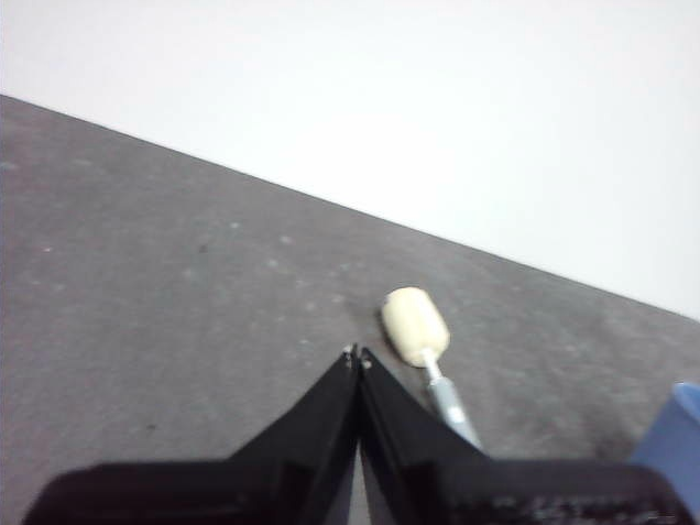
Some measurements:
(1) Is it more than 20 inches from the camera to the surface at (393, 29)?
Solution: Yes
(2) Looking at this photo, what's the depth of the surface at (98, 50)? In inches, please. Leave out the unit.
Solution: 26.3
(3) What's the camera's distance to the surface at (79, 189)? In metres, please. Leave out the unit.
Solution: 0.542
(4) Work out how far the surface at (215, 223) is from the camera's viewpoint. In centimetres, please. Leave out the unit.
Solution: 59.7
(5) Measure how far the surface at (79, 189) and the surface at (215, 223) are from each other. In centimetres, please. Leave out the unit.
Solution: 14.3
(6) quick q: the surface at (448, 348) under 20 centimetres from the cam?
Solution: No
